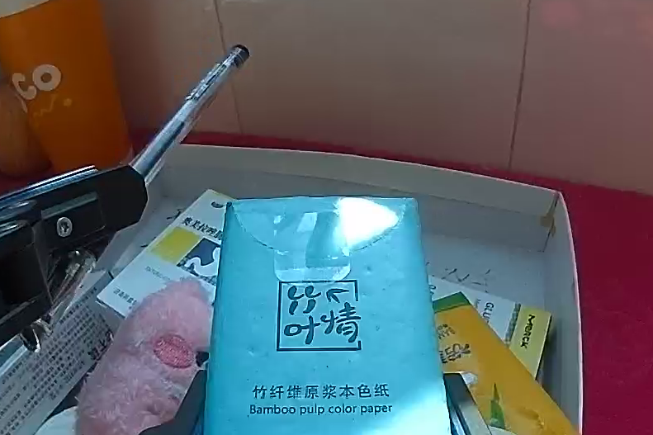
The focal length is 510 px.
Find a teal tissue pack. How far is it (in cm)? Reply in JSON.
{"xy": [325, 397], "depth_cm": 9.6}
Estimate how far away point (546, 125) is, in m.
0.296
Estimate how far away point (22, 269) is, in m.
0.081
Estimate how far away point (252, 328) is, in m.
0.106
